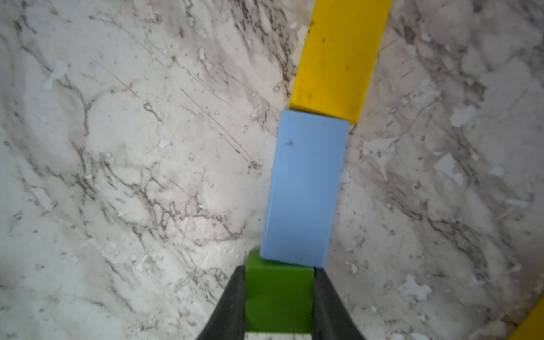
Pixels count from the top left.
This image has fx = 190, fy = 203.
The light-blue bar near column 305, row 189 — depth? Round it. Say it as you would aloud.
Eight centimetres
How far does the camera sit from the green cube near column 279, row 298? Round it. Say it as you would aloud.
Eight centimetres
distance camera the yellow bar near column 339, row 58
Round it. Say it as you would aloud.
Eight centimetres
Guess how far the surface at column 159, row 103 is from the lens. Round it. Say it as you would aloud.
Ten centimetres
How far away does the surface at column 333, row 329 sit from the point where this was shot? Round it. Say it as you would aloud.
Six centimetres
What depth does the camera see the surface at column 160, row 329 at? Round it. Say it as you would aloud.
Ten centimetres
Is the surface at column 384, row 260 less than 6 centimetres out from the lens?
No
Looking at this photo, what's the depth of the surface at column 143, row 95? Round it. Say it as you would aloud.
Nine centimetres
